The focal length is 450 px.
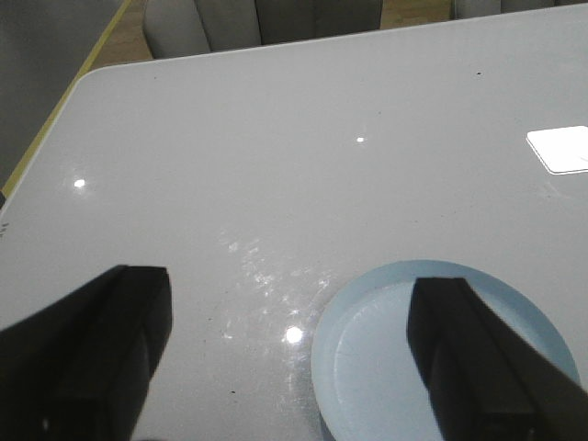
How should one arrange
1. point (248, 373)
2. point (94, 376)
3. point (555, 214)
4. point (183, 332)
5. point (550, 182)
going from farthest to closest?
point (550, 182) → point (555, 214) → point (183, 332) → point (248, 373) → point (94, 376)

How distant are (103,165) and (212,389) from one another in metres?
0.349

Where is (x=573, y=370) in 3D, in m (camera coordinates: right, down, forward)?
(0.196, 0.120, 0.319)

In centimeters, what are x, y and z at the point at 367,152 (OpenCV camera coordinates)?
(8.7, -5.8, 54.2)

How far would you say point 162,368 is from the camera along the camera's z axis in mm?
369

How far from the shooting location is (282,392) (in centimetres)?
34.5

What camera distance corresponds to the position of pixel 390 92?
2.071 ft

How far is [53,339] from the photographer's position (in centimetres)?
7.6

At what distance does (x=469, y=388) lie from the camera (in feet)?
0.247

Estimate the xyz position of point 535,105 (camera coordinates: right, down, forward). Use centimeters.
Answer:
(30.2, -11.9, 57.1)

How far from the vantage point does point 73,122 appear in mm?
666

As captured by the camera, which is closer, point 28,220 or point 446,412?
point 446,412

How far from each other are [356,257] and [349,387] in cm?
12.5

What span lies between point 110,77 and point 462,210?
1.976ft

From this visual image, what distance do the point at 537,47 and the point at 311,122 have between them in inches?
14.40

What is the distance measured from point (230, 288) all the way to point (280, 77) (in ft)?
1.278

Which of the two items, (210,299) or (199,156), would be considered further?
(199,156)

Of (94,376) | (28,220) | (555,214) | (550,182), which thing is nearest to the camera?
(94,376)

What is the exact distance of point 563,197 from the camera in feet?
1.489

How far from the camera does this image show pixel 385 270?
0.400 metres

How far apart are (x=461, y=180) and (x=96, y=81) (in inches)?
23.67

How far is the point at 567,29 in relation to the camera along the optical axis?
703mm

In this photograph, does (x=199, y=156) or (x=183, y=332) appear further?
(x=199, y=156)
